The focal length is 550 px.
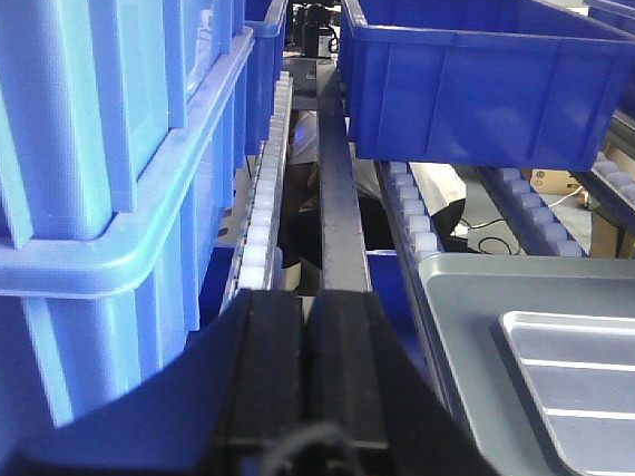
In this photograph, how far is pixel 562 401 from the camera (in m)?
0.375

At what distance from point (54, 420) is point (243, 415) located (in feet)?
0.687

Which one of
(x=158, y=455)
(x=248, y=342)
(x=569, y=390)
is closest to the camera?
(x=158, y=455)

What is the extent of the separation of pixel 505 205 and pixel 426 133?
143 millimetres

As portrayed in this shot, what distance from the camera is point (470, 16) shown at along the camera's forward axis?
1038mm

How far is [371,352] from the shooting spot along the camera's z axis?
0.092 meters

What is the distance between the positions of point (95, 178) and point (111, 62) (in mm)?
46

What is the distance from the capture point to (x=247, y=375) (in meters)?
0.084

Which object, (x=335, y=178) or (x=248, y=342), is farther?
(x=335, y=178)

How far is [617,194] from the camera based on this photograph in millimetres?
704

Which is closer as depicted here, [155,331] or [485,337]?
[155,331]

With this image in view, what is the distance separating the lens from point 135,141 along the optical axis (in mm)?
239

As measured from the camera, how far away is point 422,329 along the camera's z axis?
0.446 meters

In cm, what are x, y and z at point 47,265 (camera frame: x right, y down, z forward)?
(-9.5, 1.0, 19.2)

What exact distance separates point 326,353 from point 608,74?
68.1 centimetres

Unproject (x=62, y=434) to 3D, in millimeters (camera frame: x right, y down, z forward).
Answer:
(-29, 23, 64)

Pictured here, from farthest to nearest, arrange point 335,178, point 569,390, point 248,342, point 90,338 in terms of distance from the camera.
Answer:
point 335,178, point 569,390, point 90,338, point 248,342

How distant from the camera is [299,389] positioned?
8.4 centimetres

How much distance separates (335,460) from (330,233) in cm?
46.8

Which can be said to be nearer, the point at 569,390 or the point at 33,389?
the point at 33,389

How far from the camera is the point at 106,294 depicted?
0.200 m

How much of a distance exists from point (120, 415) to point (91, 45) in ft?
0.572

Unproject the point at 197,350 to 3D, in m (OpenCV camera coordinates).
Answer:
(-0.019, 0.018, 0.089)
